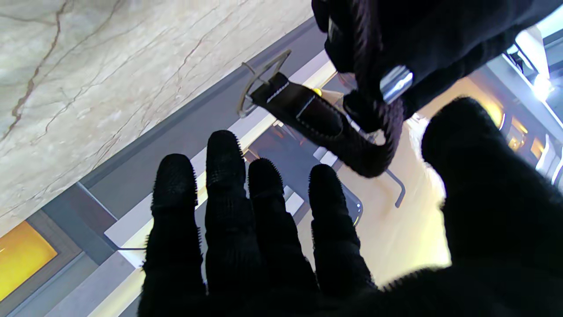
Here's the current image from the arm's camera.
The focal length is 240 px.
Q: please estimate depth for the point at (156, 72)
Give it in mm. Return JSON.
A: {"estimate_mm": 287}
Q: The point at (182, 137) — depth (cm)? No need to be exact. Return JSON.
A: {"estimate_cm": 43}
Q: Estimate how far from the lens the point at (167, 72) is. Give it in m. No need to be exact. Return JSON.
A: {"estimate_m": 0.31}
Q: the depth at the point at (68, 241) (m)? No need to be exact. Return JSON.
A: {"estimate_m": 0.33}
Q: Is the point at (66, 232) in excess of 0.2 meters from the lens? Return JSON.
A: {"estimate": true}
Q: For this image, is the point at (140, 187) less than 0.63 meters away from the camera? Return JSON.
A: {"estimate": true}
